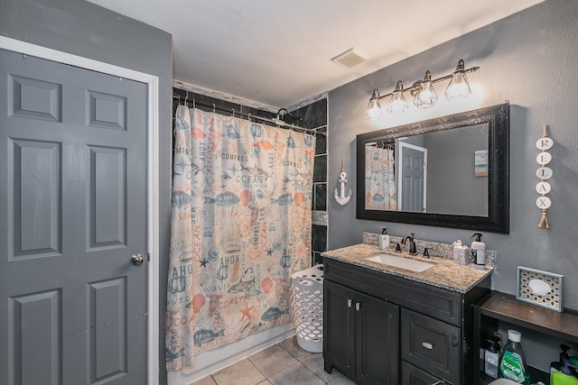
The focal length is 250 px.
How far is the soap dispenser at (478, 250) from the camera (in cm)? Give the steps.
Edge pixels: (478, 232), (478, 268)
True size ~ 21.4 cm
Size in pixels = 268 - 232 = 36 px
Distance = focal length * true size / size in pixels = 250 * 21.4 / 36 = 148.6 cm
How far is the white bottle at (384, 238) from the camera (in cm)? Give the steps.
Edge pixels: (385, 226), (384, 250)
True size ~ 18.6 cm
Size in pixels = sqrt((385 - 384)**2 + (250 - 226)**2) = 24 px
Distance = focal length * true size / size in pixels = 250 * 18.6 / 24 = 193.8 cm
